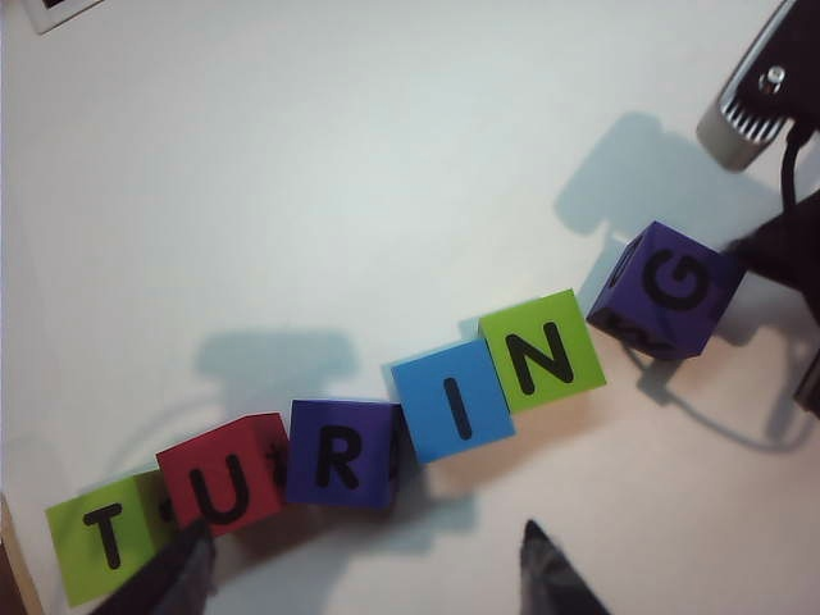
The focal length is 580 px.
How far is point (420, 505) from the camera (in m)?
0.33
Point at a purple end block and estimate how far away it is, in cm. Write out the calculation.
Location: (666, 288)
Opposite edges: (635, 347), (696, 241)
Size in the image = √((696 - 635)² + (347 - 241)²) = 122 px
Physical size ≈ 6.5 cm
Distance from the camera = focal length · physical size / size in the image = 580 · 6.5 / 122 = 30.9 cm
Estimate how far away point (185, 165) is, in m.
0.38
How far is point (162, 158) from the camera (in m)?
0.38
